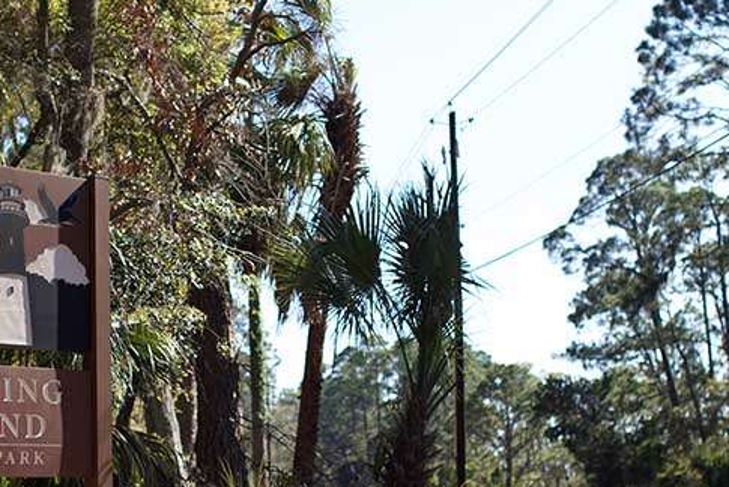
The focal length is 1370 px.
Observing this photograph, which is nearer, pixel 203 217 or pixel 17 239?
pixel 17 239

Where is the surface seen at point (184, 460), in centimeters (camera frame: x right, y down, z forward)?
(-253, 305, 1912)

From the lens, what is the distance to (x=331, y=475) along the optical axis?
16.9 metres

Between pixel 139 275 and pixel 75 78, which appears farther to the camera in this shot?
pixel 75 78

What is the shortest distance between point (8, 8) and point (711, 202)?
113 feet

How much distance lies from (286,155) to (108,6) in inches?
216

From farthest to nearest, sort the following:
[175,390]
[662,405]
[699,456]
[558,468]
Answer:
[558,468], [662,405], [699,456], [175,390]

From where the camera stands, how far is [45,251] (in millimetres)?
12098

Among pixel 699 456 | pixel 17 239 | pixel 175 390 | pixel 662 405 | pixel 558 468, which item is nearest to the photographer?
pixel 17 239

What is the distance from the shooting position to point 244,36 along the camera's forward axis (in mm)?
25060

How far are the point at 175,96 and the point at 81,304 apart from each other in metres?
7.32

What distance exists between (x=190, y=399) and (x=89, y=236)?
453 inches

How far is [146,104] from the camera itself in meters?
21.4

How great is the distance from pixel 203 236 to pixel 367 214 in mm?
3996

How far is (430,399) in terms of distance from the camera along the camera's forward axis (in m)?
13.4

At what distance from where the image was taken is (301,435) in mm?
19784

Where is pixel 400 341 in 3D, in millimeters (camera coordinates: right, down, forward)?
(359, 984, 13706)

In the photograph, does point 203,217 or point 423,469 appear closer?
point 423,469

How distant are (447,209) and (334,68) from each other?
774cm

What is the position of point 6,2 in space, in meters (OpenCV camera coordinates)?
(-5.72, -3.86, 22.00)

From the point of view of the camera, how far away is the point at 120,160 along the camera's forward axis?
20.1 metres

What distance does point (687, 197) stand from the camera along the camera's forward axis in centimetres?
5175

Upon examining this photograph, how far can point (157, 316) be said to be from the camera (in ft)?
51.4
